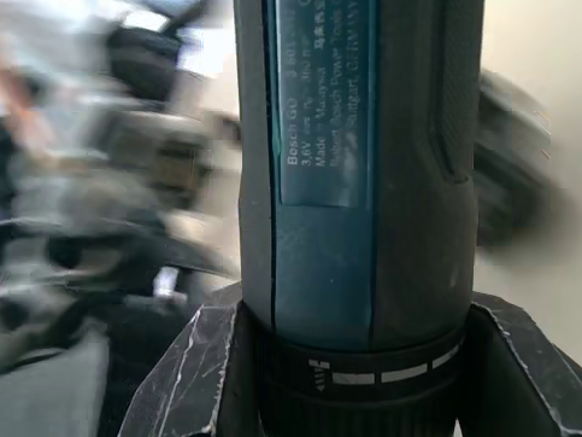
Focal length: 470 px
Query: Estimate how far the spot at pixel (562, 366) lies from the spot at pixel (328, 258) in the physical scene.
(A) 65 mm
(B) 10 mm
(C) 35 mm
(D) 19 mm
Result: C
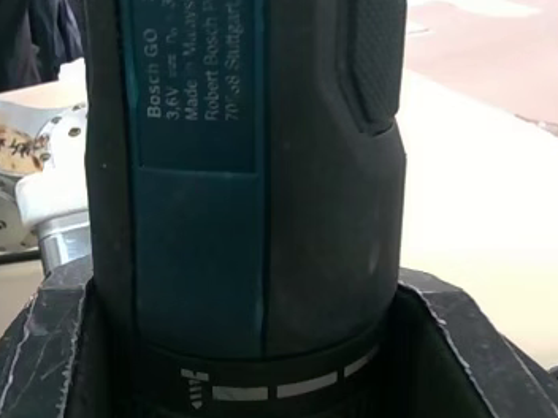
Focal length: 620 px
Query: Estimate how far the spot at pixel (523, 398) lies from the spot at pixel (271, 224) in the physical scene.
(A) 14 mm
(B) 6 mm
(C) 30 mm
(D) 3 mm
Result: C
